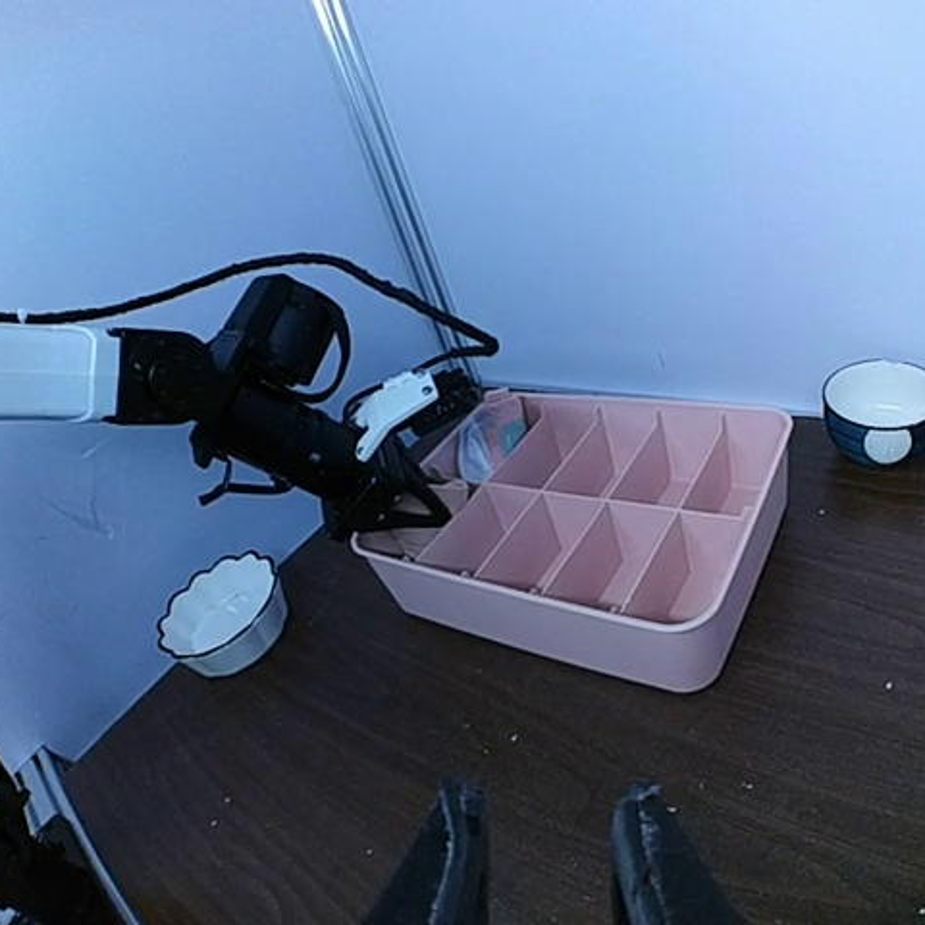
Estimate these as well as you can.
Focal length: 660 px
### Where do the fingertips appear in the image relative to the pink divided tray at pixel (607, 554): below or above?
Below.

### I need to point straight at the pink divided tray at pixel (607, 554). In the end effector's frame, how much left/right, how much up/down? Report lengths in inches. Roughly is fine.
Right by 2 inches, down by 7 inches.

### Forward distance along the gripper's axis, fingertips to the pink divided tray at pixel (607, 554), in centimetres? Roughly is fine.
About 37 centimetres.

